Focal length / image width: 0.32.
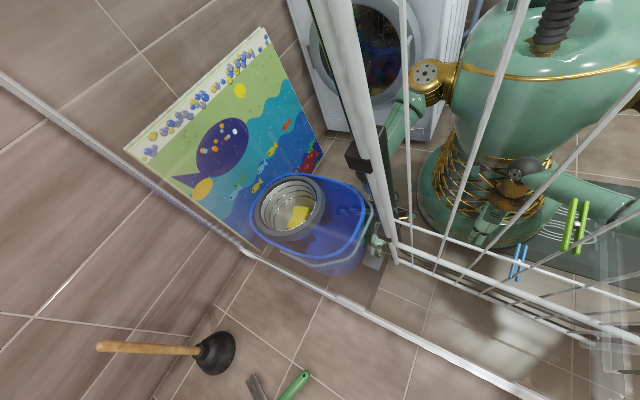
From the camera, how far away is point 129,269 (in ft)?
2.17

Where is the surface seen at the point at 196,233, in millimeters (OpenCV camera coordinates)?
(-433, 117, 814)

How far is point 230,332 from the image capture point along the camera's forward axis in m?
0.88

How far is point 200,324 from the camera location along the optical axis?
0.93 m

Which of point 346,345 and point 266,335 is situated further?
point 266,335

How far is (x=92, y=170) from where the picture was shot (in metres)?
0.54

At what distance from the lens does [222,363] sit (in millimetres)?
786

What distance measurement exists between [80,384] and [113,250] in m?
0.38

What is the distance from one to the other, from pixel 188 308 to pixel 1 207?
1.919 feet

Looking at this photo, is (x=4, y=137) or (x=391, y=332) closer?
(x=4, y=137)

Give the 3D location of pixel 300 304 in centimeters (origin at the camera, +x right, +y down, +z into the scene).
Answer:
(-7.2, 38.7, 85.9)

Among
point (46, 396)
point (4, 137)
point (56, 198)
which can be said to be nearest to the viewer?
point (4, 137)

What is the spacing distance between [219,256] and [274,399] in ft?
1.69

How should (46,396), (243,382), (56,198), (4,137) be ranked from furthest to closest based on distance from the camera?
1. (243,382)
2. (46,396)
3. (56,198)
4. (4,137)

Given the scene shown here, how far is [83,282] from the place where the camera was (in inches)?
22.82

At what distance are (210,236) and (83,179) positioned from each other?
0.40 metres

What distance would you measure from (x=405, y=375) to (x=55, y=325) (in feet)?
2.98

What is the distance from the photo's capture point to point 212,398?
2.526 feet

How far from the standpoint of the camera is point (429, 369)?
2.159 feet

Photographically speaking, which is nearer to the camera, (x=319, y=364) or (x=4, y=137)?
(x=4, y=137)

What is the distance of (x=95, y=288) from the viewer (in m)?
0.60

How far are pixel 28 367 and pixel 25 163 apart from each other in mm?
472

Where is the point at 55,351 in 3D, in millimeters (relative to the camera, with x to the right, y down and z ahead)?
(-646, 370, 567)
